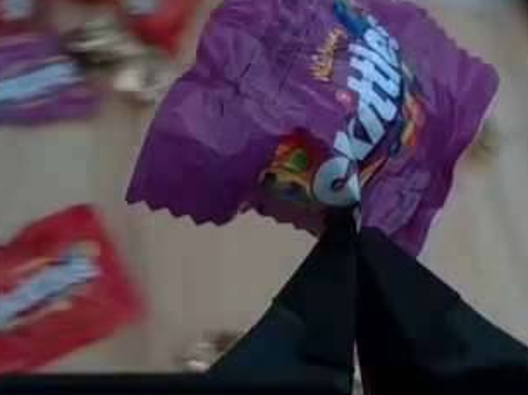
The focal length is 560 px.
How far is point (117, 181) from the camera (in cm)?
32.6
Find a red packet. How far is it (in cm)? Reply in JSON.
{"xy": [43, 289], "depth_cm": 27.1}
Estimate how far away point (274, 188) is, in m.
0.100
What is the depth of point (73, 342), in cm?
27.1
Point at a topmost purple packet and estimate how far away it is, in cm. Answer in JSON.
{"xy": [322, 110], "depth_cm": 9.8}
